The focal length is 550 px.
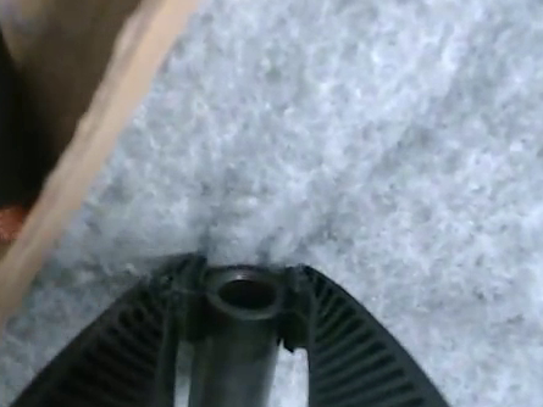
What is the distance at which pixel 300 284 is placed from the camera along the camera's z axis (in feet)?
0.387

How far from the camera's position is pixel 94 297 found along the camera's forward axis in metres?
0.144

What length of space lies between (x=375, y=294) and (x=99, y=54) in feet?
0.320

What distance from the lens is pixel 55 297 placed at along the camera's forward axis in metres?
0.142

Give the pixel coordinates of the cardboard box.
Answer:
[140,92]

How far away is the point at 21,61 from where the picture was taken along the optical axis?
11.6 centimetres

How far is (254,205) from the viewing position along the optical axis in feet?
0.454

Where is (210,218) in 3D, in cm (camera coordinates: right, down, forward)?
(-1.5, 0.4, 14.0)

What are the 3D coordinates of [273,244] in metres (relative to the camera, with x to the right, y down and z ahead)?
(0.001, 0.011, 0.146)

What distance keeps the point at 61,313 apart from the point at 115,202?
0.115 ft

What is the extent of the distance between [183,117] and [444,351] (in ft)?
0.342

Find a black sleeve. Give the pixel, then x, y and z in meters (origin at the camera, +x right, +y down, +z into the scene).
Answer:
[234,360], at (-0.008, 0.033, 0.119)

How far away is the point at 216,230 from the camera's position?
0.464 ft

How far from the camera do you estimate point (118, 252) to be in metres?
0.139

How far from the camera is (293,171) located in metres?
0.135

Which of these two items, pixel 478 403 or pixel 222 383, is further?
pixel 478 403

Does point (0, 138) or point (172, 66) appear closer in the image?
point (0, 138)

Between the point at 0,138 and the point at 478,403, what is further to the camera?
the point at 478,403

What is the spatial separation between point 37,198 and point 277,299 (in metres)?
0.055
